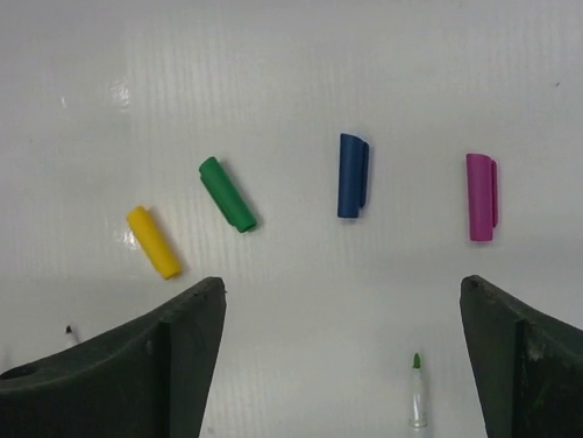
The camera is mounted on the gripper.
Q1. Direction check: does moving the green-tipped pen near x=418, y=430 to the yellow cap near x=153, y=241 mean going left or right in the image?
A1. Left

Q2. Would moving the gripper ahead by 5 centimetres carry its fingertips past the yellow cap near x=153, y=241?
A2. No

